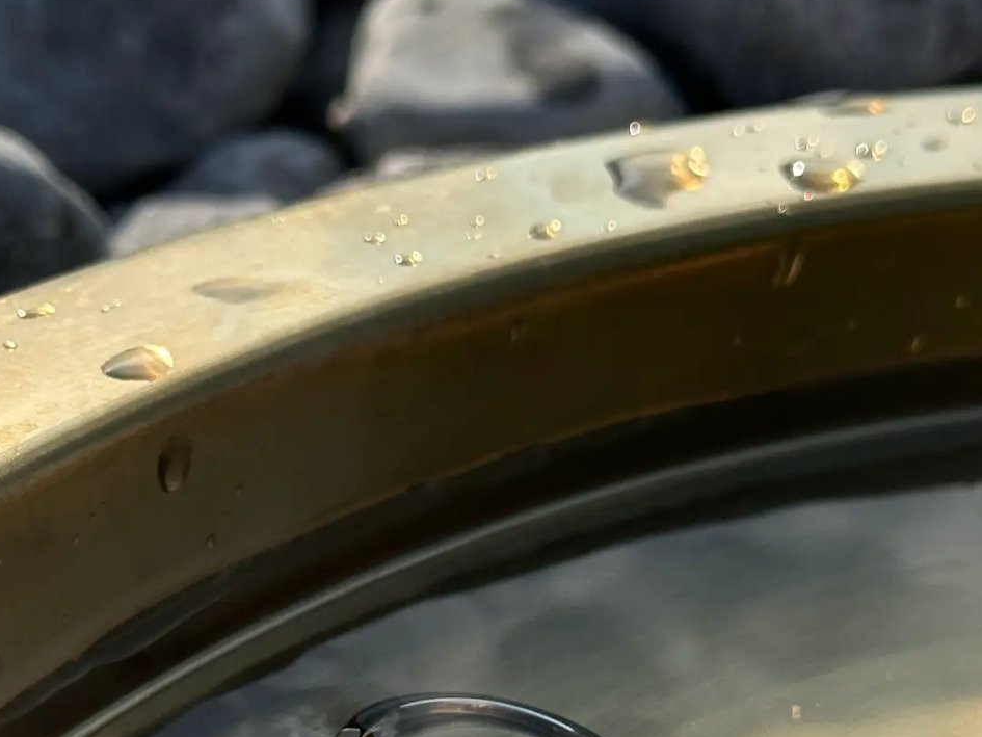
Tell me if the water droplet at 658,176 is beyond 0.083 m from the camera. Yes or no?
Yes
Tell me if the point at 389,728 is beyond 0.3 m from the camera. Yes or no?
No
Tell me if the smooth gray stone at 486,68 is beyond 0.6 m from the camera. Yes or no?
No
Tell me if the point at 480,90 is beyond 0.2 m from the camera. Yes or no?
Yes
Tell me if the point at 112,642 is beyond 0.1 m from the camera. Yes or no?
Yes
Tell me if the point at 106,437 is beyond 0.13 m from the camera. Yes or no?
Yes
